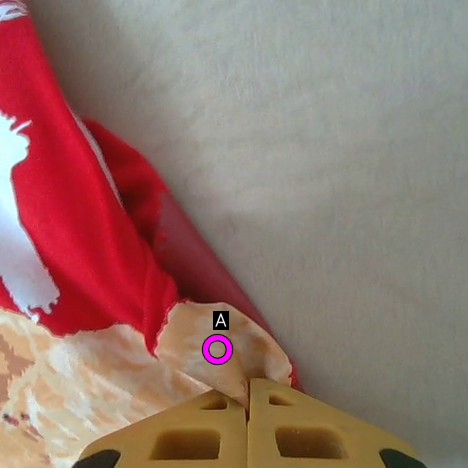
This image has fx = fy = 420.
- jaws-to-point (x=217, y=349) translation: left: 0.7 centimeters, then up: 1.7 centimeters, then back: 0.2 centimeters
